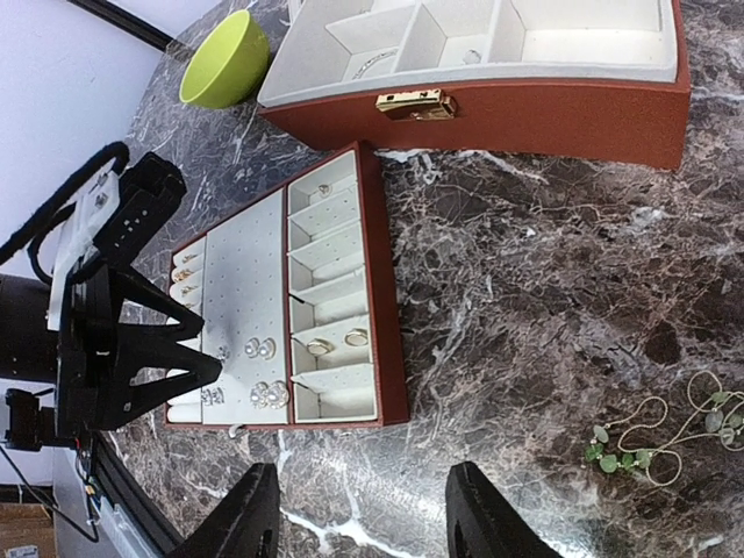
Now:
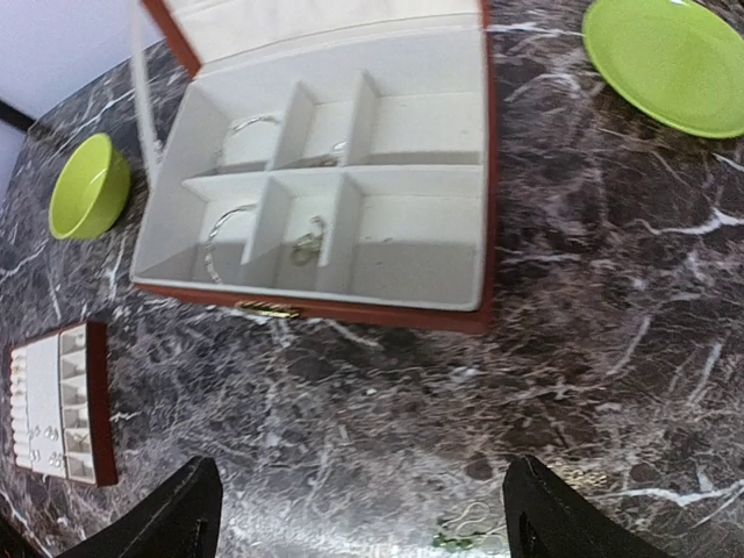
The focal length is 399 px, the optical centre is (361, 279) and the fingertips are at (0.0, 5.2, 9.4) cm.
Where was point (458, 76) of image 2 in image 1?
out of view
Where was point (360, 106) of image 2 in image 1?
out of view
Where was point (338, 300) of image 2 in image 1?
[503, 74]
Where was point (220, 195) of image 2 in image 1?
[365, 44]
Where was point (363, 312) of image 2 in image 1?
[533, 87]
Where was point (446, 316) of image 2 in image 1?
[636, 98]
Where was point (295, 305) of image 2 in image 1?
[448, 88]
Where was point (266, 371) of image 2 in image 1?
[401, 212]
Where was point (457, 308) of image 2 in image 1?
[650, 78]
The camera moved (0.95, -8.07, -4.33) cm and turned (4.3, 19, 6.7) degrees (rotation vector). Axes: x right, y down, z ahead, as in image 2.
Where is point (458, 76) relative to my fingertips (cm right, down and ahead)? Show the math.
Match in image 1: out of view, so can't triangulate
Estimated depth ≈ 24.0 cm
Right of the camera ≈ 6.6 cm
Down from the camera ≈ -13.7 cm
Offset = (right, down, depth) − fingertips = (6.6, -13.7, 24.0) − (0.0, 5.2, 9.4) = (6.6, -18.9, 14.6) cm
Is that point where the fingertips would close? no
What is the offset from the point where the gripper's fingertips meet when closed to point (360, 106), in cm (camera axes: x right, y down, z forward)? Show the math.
Match in image 1: out of view, so can't triangulate
Estimated depth ≈ 24.8 cm
Right of the camera ≈ 0.0 cm
Down from the camera ≈ -11.5 cm
Offset = (right, down, depth) − fingertips = (0.0, -11.5, 24.8) − (0.0, 5.2, 9.4) = (0.0, -16.7, 15.4) cm
Is that point where the fingertips would close? no
